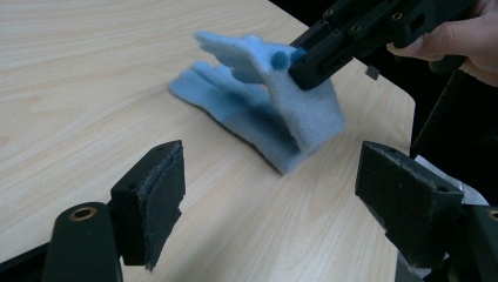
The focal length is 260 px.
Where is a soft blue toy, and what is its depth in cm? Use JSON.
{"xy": [285, 119], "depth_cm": 17.0}
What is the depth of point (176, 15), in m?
0.303
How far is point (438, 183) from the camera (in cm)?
6.8
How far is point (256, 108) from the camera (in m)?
0.218
